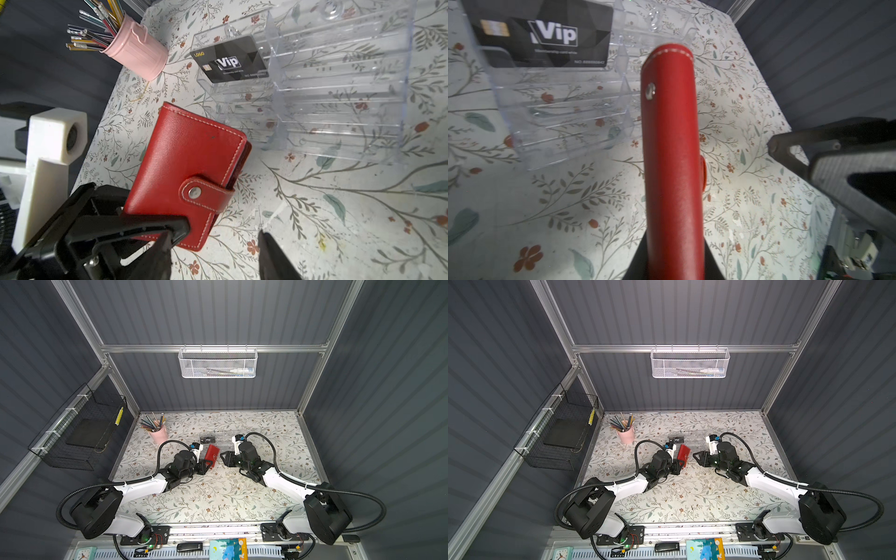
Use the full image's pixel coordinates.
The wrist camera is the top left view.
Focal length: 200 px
In this picture, how far from the camera is the spot at pixel (445, 26), in millimeters? 185 millimeters.
The spot at pixel (89, 229) or the spot at pixel (397, 77), farther from camera? The spot at pixel (397, 77).
How far is the spot at pixel (265, 219) from the spot at pixel (397, 77), in millimeters? 186 millimeters.
So how far is the spot at pixel (185, 18) from the spot at pixel (248, 118), in millimeters? 328 millimeters.
Calculate the distance from the spot at pixel (89, 229) to the spot at pixel (445, 26). [millimeters] 328 millimeters.
